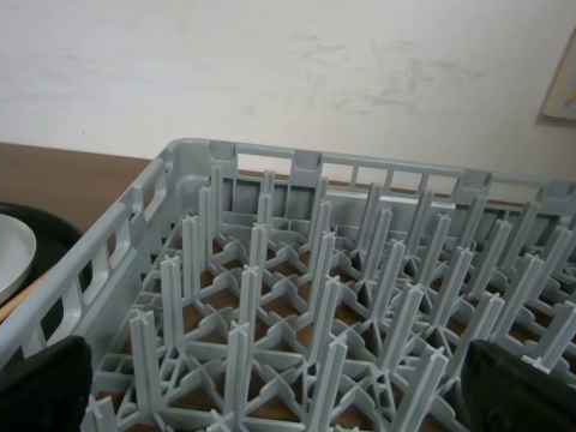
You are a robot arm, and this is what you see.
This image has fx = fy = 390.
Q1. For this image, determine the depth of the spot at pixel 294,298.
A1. 13.8 inches

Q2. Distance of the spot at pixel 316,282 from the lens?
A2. 13.2 inches

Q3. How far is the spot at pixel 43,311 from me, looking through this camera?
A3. 7.8 inches

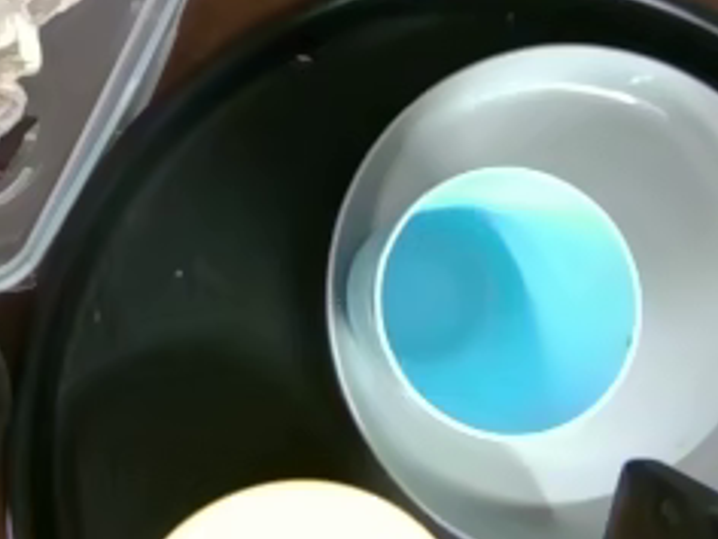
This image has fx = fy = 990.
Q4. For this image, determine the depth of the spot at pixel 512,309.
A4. 14.3 inches

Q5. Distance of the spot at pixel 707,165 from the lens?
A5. 16.2 inches

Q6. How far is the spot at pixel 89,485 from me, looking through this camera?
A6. 13.8 inches

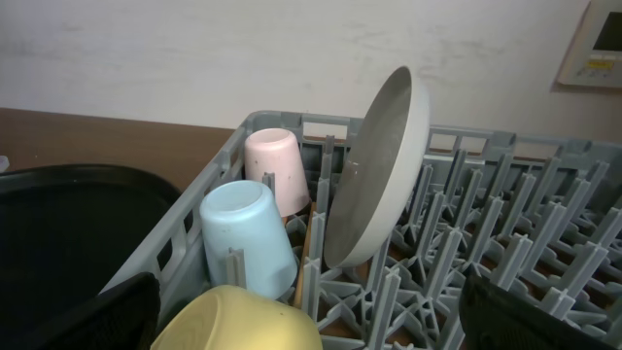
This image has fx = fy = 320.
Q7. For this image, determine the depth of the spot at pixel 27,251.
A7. 12.7 inches

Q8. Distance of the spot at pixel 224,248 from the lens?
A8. 9.2 inches

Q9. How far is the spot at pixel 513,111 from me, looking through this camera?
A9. 21.9 inches

